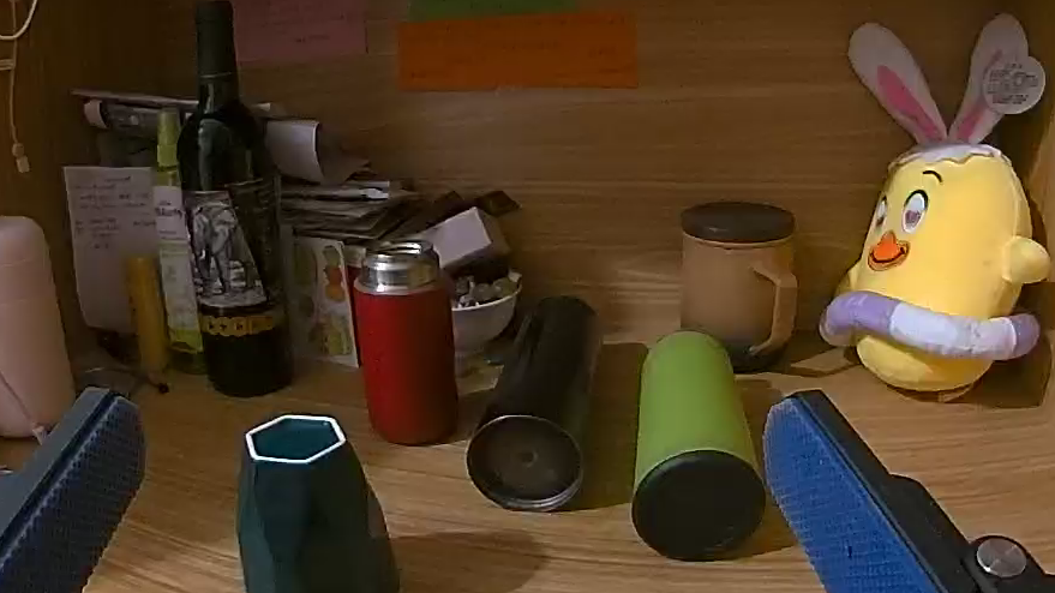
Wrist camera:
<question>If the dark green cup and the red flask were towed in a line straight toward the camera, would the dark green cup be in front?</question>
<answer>yes</answer>
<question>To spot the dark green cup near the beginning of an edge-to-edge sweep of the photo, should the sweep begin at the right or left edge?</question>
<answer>left</answer>
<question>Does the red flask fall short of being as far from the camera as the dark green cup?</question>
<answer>no</answer>
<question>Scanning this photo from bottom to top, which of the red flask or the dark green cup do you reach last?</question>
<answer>the red flask</answer>
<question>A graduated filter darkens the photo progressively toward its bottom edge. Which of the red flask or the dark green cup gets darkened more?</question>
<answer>the dark green cup</answer>
